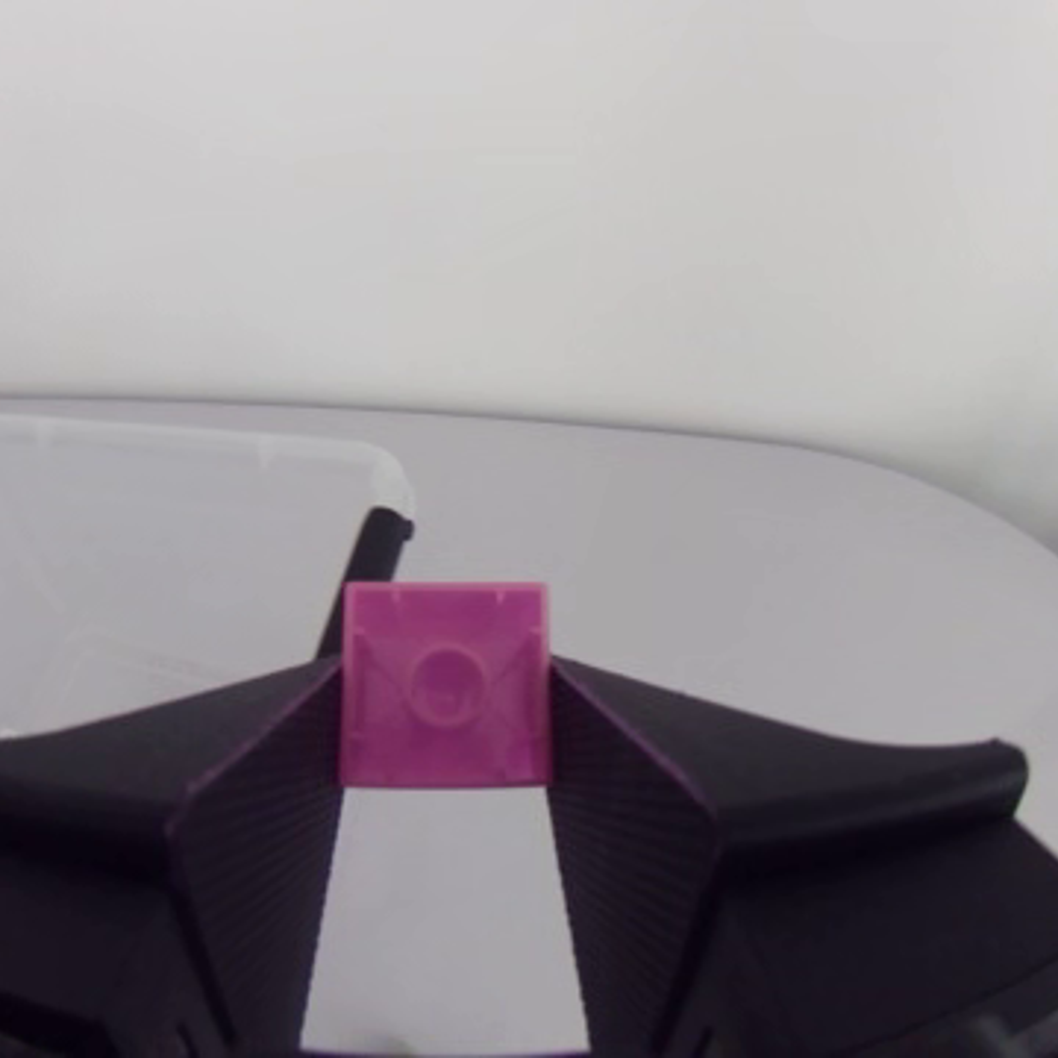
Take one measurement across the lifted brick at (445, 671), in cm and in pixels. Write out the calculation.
Actual span ≈ 3.1 cm
Edge pixels: (445, 583), (445, 789)
Apparent span = 789 - 583 = 206 px
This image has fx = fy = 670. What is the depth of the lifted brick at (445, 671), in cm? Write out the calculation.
Depth = focal length * actual span / apparent span = 670 * 3.1 / 206 = 10.1 cm
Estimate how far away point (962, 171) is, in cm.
37.3
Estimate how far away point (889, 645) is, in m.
0.406
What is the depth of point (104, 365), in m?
0.621
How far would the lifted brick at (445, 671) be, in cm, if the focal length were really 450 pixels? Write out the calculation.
Depth = focal length * actual span / apparent span = 450 * 3.1 / 206 = 6.8 cm
